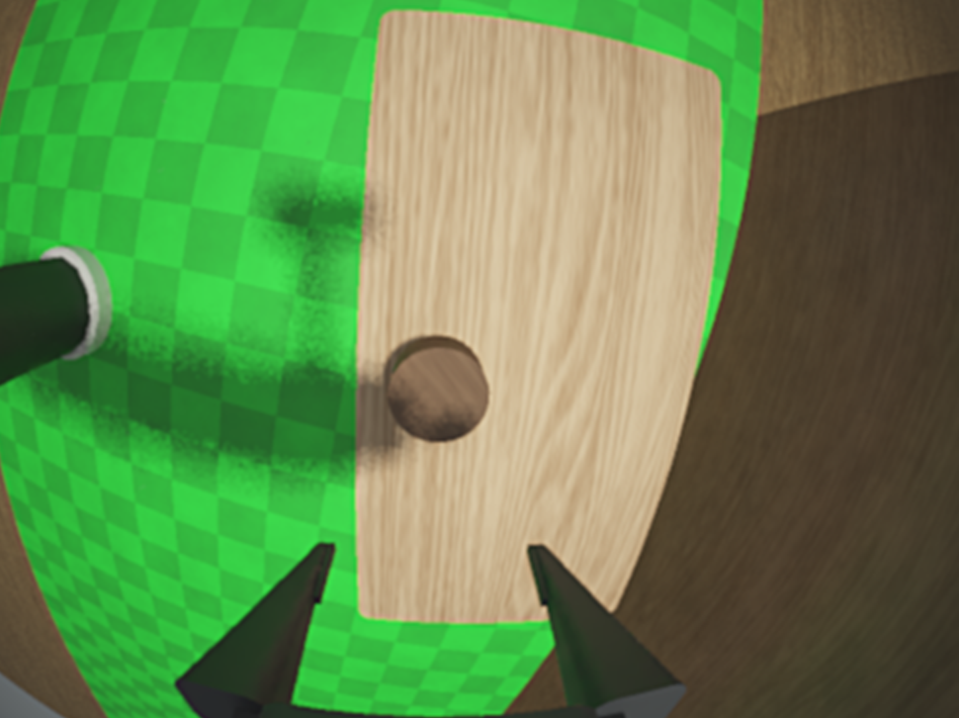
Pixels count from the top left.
(1) quick check: the spot at <474, 710> left or right of the tool tip
A: left
B: right
Solution: B
(2) how far left or right do the fingers have to go to be in line with the cylinder at <438, 389>
A rough figure will do.
Solution: 3 millimetres right.
(3) From the wrist camera, does the spot at <579, 45> show up left or right of the gripper?
A: right
B: left
Solution: A
(4) How far does the TCP still need to travel forward to reach the level of the cylinder at <438, 389>?
A: 61 millimetres
B: 113 millimetres
C: 32 millimetres
Solution: B
